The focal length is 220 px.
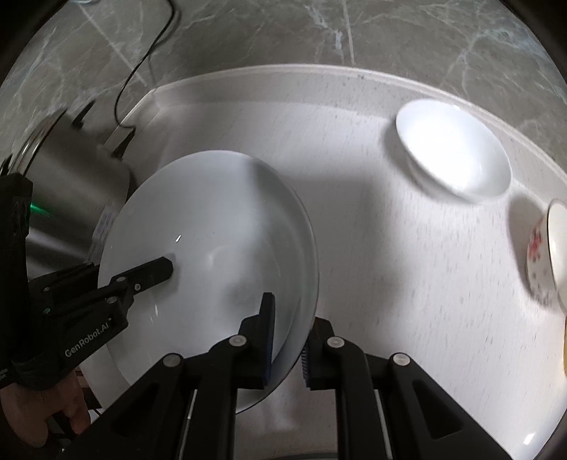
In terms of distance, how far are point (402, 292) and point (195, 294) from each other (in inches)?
6.72

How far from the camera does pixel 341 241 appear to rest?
0.633 feet

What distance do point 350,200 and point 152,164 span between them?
32.7 centimetres

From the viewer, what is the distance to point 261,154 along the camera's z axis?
25.1 cm

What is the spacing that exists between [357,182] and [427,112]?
5.78 inches

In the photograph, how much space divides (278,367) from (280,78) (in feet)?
1.092

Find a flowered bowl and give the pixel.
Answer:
(542, 255)

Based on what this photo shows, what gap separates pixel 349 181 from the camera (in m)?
0.211

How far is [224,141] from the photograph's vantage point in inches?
10.95

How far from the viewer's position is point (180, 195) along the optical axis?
0.487 feet

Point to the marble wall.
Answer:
(283, 32)

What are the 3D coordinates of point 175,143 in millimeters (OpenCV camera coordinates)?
(-191, -173, 314)

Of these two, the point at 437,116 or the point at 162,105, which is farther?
the point at 162,105

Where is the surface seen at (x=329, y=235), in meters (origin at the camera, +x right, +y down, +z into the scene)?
(0.041, -0.007, 0.197)

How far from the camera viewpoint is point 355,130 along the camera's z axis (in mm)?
232

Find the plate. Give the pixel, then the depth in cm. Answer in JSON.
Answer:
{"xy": [212, 226], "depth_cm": 15.6}

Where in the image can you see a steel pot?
[63,184]

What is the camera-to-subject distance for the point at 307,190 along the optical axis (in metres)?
0.219

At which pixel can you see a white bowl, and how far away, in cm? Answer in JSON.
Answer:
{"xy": [453, 145], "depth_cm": 19.4}

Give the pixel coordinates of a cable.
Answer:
(137, 66)

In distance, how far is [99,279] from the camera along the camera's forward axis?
12.5 cm

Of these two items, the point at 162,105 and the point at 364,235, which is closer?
the point at 364,235

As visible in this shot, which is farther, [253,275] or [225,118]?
[225,118]
